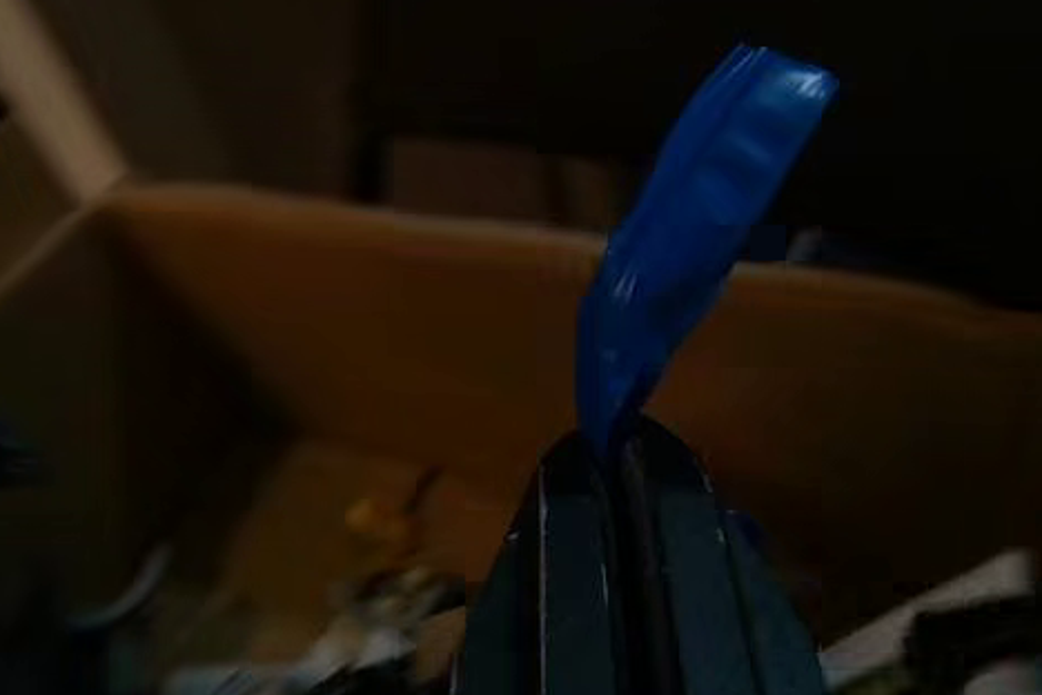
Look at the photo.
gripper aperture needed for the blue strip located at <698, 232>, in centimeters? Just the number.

1.3

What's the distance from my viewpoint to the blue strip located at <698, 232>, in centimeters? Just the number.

9.8

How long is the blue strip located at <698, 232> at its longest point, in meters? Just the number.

0.046

